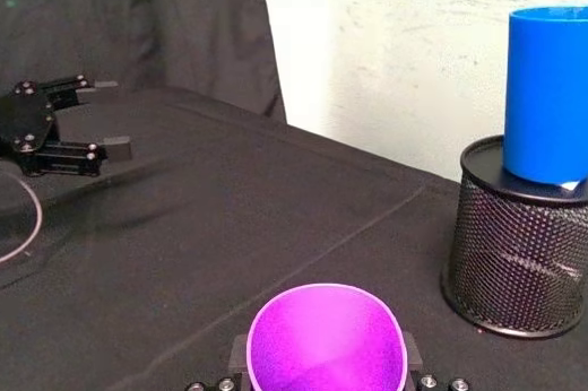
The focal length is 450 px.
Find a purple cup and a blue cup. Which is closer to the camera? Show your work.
Purple cup: pixel (326, 345), depth ≈ 17.1 cm
Blue cup: pixel (574, 57), depth ≈ 19.6 cm
Compare the depths: 17.1 < 19.6
Closer to the camera: purple cup
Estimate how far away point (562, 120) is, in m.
0.213
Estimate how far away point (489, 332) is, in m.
0.273
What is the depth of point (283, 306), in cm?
16.2
